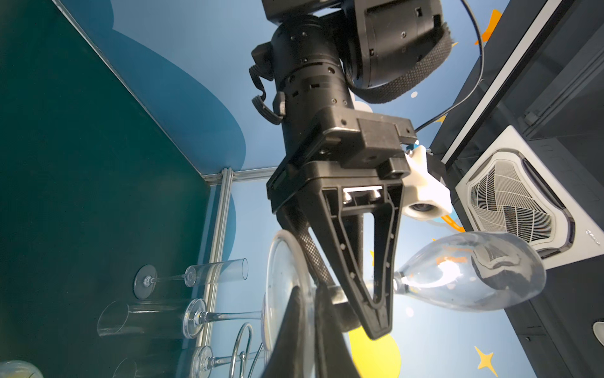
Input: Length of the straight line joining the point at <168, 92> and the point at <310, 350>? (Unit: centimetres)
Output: 72.7 centimetres
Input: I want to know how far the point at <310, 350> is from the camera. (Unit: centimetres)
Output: 6.4 centimetres.
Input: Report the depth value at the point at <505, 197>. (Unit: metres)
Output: Estimated at 1.861 metres.
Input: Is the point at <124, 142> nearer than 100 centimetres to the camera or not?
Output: Yes.
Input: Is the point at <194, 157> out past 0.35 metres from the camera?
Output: Yes.
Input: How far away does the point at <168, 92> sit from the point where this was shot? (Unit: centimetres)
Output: Roughly 60.0 centimetres from the viewpoint.
